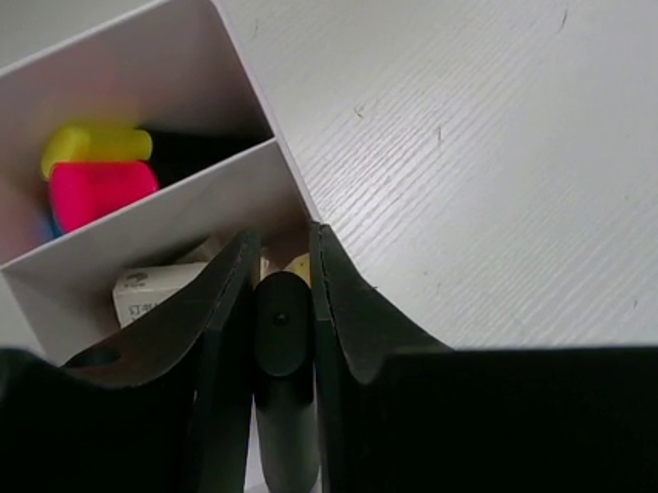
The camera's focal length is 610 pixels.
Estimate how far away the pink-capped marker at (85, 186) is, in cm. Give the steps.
Real span ≈ 3.4 cm
Opposite edges: (51, 203), (140, 161)
Apparent span = √((140 − 51)² + (203 − 161)²) = 98 px
Distance = focal length × real span ÷ apparent span = 610 × 3.4 ÷ 98 = 21.2 cm
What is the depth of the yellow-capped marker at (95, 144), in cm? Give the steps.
Real span ≈ 3.8 cm
Opposite edges: (44, 154), (147, 134)
Apparent span = √((147 − 44)² + (154 − 134)²) = 105 px
Distance = focal length × real span ÷ apparent span = 610 × 3.8 ÷ 105 = 22.1 cm
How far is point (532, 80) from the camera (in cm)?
30.7
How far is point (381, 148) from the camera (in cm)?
30.3
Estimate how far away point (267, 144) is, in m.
0.185
